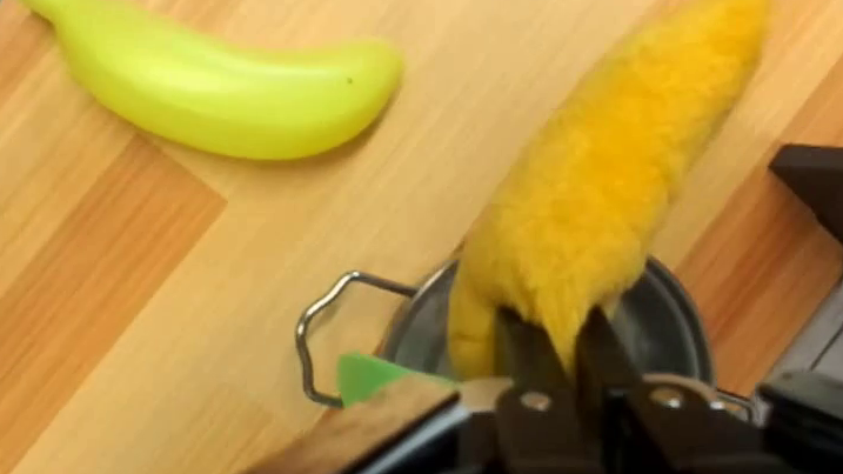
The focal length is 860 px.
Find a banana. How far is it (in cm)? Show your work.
Location: (218, 87)
Opposite edges: (52, 28), (376, 119)
Span in pixels = sqrt((376 - 52)^2 + (119 - 28)^2) = 337 px
Real span ≈ 8.3 cm
Depth = focal length * real span / span in pixels = 860 * 8.3 / 337 = 21.2 cm
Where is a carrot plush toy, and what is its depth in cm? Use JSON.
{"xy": [603, 171], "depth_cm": 16.0}
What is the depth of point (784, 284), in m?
0.285
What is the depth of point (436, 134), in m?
0.253
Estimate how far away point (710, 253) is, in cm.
27.8
